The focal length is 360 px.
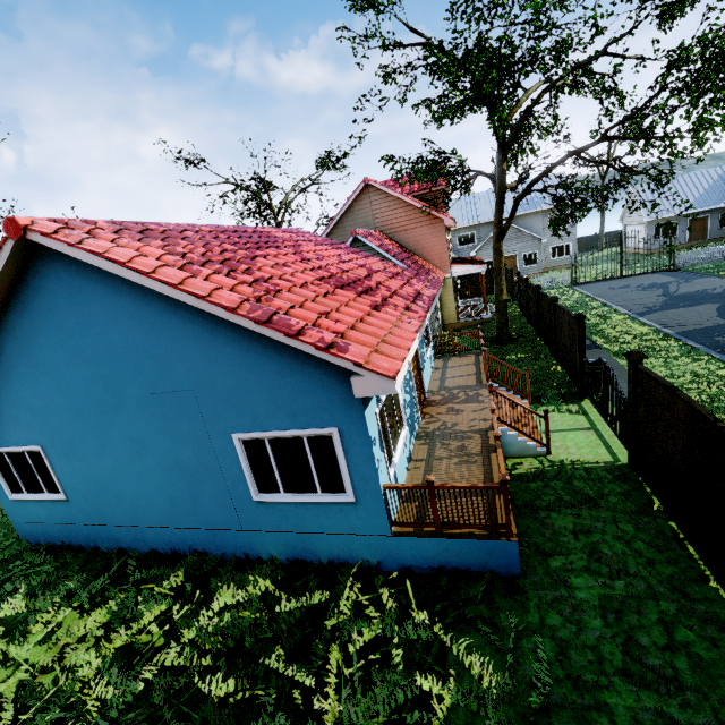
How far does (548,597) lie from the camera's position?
5.42 m

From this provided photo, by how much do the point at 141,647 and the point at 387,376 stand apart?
21.0 ft

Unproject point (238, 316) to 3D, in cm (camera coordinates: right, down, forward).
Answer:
(-179, -66, 524)

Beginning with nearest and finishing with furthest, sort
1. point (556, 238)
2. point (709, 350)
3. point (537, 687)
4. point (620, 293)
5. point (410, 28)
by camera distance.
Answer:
point (537, 687) → point (709, 350) → point (410, 28) → point (620, 293) → point (556, 238)

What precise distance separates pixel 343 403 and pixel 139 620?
544 cm

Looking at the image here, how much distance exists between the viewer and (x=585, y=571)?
5.71 meters

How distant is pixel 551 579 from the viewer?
5684 millimetres

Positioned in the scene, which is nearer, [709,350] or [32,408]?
[32,408]

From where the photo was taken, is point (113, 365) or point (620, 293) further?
point (620, 293)

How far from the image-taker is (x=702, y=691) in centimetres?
407

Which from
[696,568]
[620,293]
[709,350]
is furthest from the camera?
[620,293]

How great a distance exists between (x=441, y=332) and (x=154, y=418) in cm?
1699

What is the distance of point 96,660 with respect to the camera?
575cm

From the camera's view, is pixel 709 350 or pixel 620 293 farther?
pixel 620 293

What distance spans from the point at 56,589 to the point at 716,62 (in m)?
20.8

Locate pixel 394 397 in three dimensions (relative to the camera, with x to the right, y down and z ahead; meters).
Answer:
(0.68, 0.73, 7.64)

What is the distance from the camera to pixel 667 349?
13.5 m

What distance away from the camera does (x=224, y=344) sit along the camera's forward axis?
19.1 ft

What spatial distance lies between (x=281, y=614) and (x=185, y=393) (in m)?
4.00

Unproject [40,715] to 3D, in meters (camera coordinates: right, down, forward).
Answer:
(-4.80, 5.26, 5.40)

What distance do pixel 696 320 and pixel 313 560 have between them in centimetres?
1910

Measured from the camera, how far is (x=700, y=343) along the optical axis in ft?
44.8

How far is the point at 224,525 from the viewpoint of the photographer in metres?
7.20
